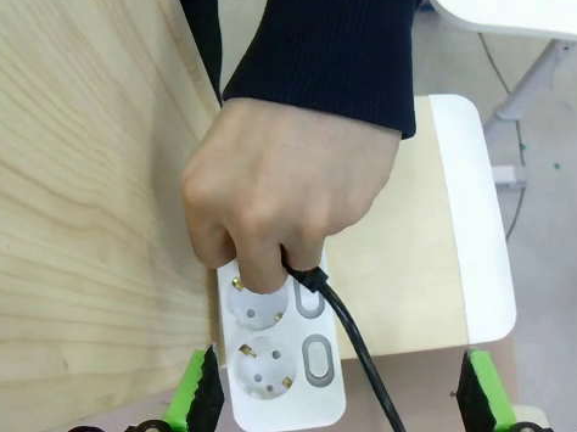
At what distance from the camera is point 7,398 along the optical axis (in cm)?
7.5

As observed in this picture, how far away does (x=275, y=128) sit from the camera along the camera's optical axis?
18.1cm

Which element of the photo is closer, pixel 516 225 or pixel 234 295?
pixel 234 295

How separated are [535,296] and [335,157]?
1.289m

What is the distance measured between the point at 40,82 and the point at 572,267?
149.9 centimetres

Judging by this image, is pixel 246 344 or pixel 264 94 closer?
pixel 264 94

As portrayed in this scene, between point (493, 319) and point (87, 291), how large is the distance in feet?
0.888

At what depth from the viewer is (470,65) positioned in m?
1.433

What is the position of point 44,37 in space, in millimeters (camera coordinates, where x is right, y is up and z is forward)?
(-66, 48, 99)

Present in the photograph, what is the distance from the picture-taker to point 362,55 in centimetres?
18.1

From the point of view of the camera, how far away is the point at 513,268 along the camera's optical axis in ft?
4.030

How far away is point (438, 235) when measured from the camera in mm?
307

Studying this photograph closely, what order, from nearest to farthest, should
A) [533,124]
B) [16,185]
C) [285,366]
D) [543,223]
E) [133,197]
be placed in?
[16,185]
[133,197]
[285,366]
[543,223]
[533,124]

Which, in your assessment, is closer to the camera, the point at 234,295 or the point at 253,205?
the point at 253,205

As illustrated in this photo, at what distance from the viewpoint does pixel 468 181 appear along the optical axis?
316mm

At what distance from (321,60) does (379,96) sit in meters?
0.029

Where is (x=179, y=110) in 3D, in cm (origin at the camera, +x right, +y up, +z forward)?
(-6.2, 6.0, 23.9)

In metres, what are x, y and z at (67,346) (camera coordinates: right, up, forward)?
(-0.060, -0.034, 0.105)

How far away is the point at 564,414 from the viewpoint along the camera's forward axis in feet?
3.598

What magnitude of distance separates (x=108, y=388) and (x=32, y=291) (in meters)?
0.050

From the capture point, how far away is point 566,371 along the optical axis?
1131 mm

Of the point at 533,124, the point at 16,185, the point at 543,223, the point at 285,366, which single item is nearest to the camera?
the point at 16,185

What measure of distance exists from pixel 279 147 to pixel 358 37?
6.1cm
